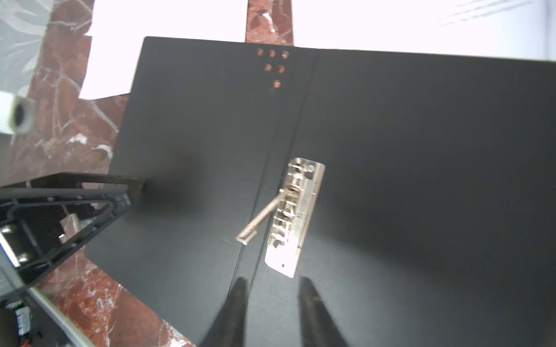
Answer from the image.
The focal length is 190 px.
1. Tell me the distance from the viewpoint to the surface at [241, 13]. Reply in plain English.
The camera sees the surface at [241, 13] at a depth of 23.1 cm.
2. camera to the surface at [456, 18] distance pls
Reply in plain English.
By my estimate, the surface at [456, 18] is 15.6 cm from the camera.
3. quick q: the surface at [181, 74] under 50 cm from the cam? Return a boolean.
True
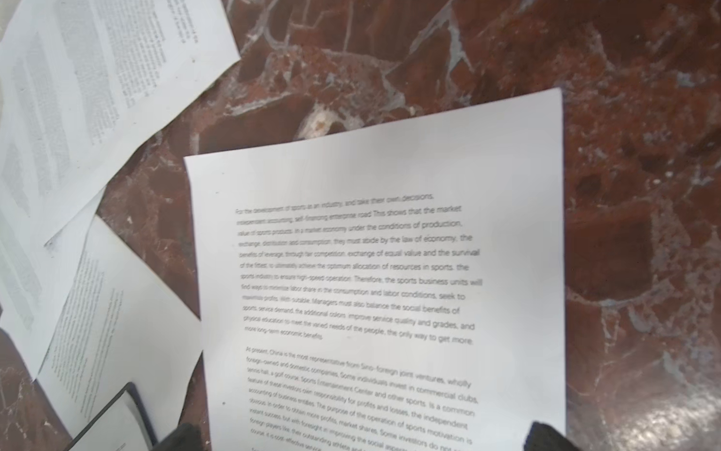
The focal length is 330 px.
4. Tell me the distance from the viewpoint to the surface at [685, 363]. Reply in plain English.
The camera sees the surface at [685, 363] at a depth of 11.5 cm.
5. camera to the surface at [543, 96] distance pls
Reply in plain English.
By my estimate, the surface at [543, 96] is 13.8 cm from the camera.
6. quick q: the surface at [189, 320] under 40 cm from the cam? Return a boolean.
True
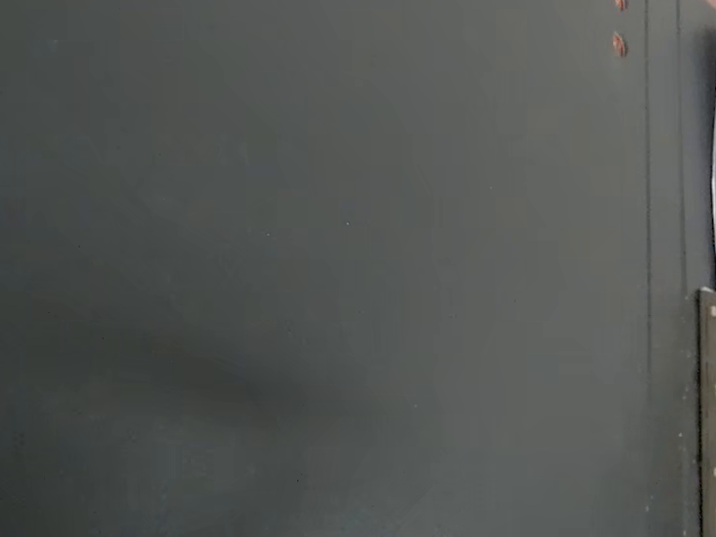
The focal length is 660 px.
7. Tell me the distance from the viewpoint to the surface at [296, 273]. Reply in plain English.
The camera sees the surface at [296, 273] at a depth of 12.9 cm.
8. camera to the surface at [9, 210] distance pls
Reply in plain English.
By my estimate, the surface at [9, 210] is 10.2 cm from the camera.
9. quick q: the surface at [384, 399] under 21 cm from the cam? Return a boolean.
True
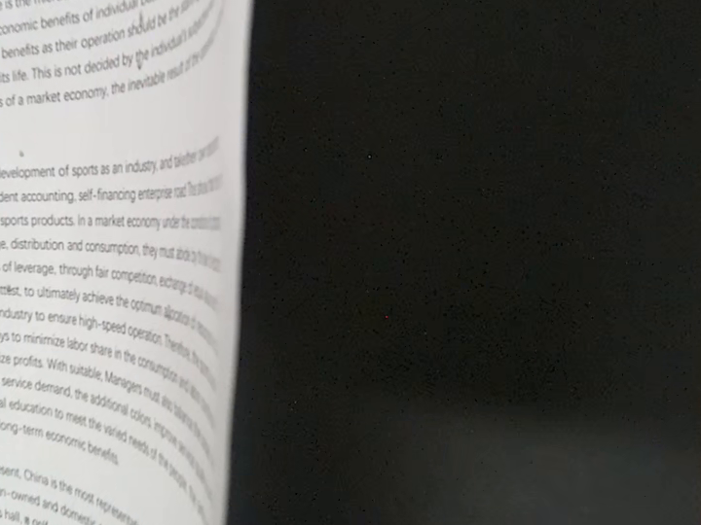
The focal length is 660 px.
10. Tell me the distance from the viewpoint to the surface at [183, 162]. Reply in plain English.
The camera sees the surface at [183, 162] at a depth of 15.8 cm.
11. camera to the surface at [102, 247] distance pls
Reply in plain English.
By my estimate, the surface at [102, 247] is 16.5 cm from the camera.
12. quick q: the surface at [27, 59] under 10 cm from the cam? Return a boolean.
False
